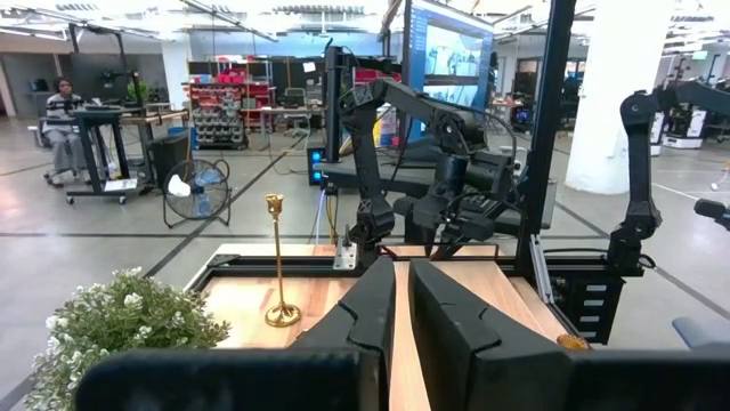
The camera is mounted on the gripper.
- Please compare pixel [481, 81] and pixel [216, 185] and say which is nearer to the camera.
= pixel [481, 81]
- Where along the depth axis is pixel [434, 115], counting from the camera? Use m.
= 0.62
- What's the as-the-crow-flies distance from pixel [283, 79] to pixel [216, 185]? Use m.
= 1.67
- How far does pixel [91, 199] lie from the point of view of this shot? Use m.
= 3.03
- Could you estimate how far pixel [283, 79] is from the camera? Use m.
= 4.23
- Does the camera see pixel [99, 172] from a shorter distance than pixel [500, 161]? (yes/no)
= No.
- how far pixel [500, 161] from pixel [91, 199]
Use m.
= 3.50
